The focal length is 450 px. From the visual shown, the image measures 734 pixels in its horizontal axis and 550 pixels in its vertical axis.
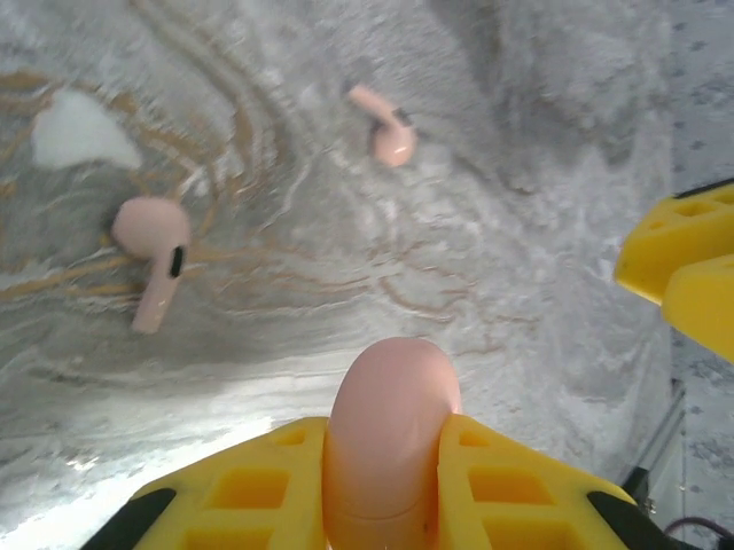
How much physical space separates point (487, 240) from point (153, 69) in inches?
6.55

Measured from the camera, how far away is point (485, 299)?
9.01 inches

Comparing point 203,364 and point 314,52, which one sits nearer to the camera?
point 203,364

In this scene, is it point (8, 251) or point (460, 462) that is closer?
point (460, 462)

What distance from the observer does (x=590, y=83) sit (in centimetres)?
32.2

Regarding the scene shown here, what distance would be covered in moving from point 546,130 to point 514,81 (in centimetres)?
4.4

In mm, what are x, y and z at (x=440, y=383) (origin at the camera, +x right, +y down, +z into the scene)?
(13, 21, 87)

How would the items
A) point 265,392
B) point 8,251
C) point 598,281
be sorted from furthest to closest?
point 598,281 > point 265,392 > point 8,251

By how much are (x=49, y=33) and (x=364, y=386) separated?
101 millimetres

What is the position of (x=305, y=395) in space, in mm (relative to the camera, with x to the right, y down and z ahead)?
(-22, 40, 150)

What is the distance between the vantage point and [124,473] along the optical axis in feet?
0.363

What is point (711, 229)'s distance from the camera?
13.3cm

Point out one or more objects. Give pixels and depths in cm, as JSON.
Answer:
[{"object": "worktop", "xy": [516, 230], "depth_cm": 25.1}, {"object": "charging case", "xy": [392, 384], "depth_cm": 8.1}]

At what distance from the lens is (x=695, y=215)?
0.449 ft

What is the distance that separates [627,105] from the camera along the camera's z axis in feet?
1.265

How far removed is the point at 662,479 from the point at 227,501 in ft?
2.025

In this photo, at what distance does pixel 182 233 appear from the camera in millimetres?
107

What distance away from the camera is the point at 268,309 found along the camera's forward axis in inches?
5.46
